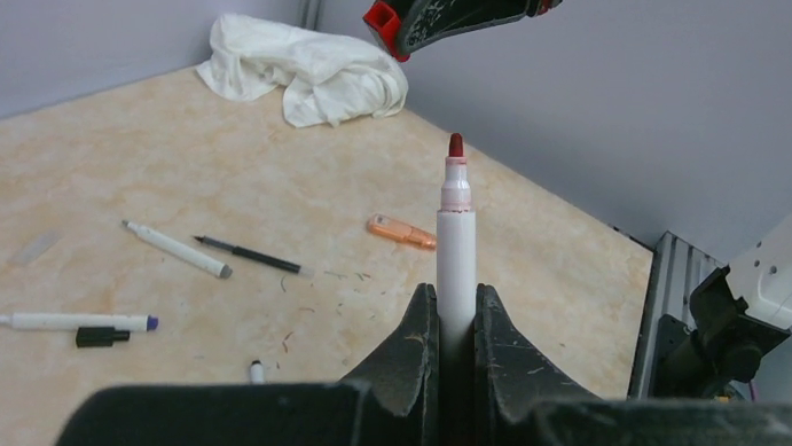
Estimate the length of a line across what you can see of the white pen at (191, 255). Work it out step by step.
Actual size ≈ 11.4 cm
Edges: (121, 222), (230, 274)
Apparent size = √((230 − 121)² + (274 − 222)²) = 121 px
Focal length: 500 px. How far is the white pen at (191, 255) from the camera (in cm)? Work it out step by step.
Depth = focal length × actual size / apparent size = 500 × 11.4 / 121 = 47.1 cm
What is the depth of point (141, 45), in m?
0.63
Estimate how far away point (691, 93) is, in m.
0.71
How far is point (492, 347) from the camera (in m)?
0.10
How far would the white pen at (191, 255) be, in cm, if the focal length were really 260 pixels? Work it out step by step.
Depth = focal length × actual size / apparent size = 260 × 11.4 / 121 = 24.5 cm
